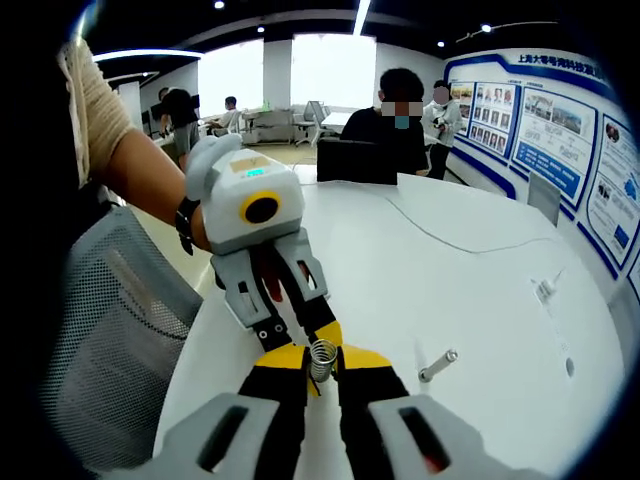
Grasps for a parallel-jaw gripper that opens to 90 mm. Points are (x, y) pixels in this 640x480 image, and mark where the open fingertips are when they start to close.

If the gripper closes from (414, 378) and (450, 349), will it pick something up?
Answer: Yes

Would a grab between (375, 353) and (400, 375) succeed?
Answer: No

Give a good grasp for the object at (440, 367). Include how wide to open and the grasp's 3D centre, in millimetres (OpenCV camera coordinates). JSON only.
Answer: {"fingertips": [[430, 356], [442, 377]], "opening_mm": 26, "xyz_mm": [108, 114, 157]}

